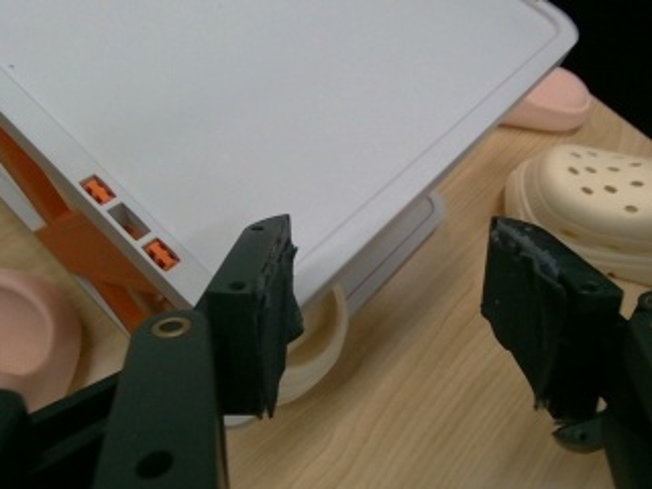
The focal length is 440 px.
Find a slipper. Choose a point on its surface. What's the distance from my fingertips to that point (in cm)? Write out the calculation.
Where the fingertips would meet: pixel (386, 252), depth ≈ 11.2 cm
Slipper: pixel (650, 214), depth ≈ 33.3 cm
Forward = object depth - fingertip depth = 33.3 - 11.2 = 22.1 cm
Right of the fingertips ≈ 22.1 cm
Down from the fingertips ≈ -2.5 cm
Total distance = √(forward² + right² + down²) = √(22.1² + 22.1² + (-2.5)²) = 31.4 cm
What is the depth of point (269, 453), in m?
0.25
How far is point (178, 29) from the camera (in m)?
0.16
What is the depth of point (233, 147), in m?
0.14
